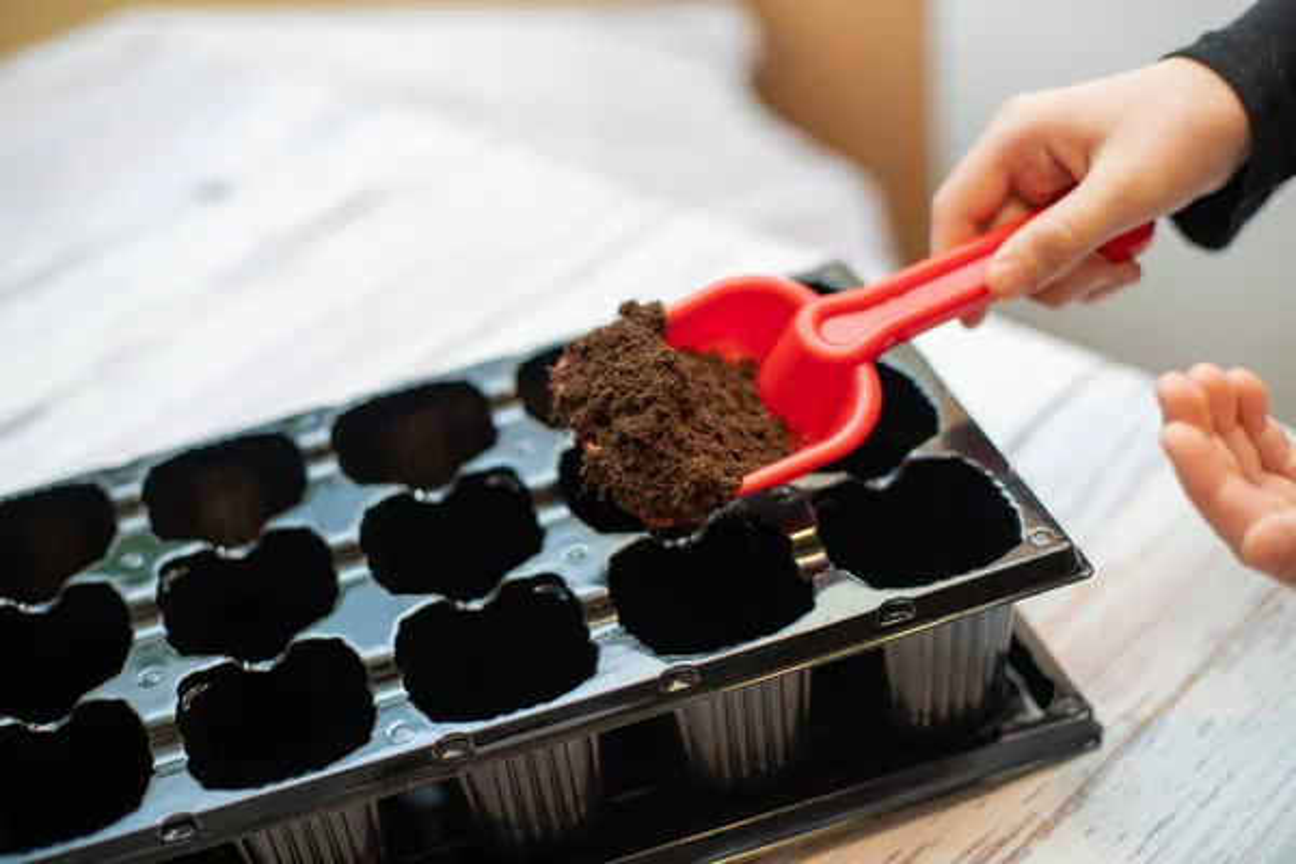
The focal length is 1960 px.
How much does the red shovel handle at 929,294 measure along its longest side?
3.8in

